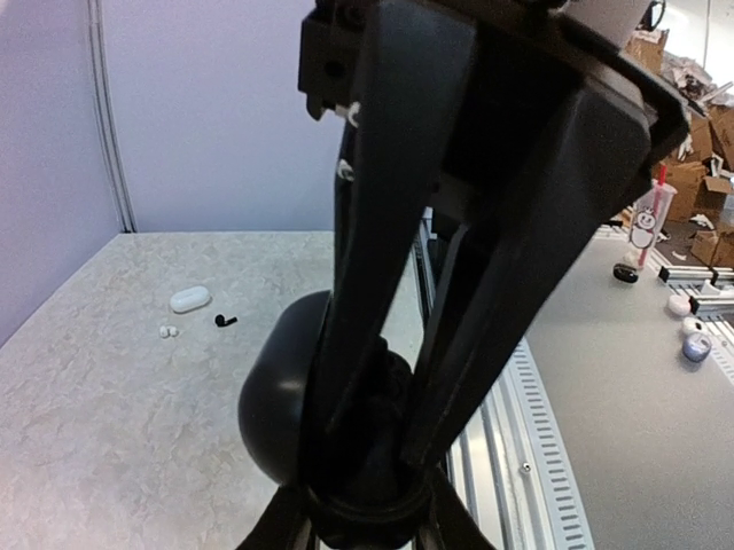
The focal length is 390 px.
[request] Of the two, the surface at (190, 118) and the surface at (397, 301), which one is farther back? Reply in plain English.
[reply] Of the surface at (190, 118) and the surface at (397, 301), the one farther from the camera is the surface at (190, 118).
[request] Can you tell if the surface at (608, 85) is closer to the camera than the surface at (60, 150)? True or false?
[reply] true
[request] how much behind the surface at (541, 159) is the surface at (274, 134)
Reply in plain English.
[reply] The depth of the surface at (274, 134) exceeds that of the surface at (541, 159) by 71.3 cm.
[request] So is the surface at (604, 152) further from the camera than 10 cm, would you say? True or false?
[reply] false
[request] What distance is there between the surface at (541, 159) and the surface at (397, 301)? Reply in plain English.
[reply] The segment joining the surface at (541, 159) and the surface at (397, 301) has a length of 53.6 cm.
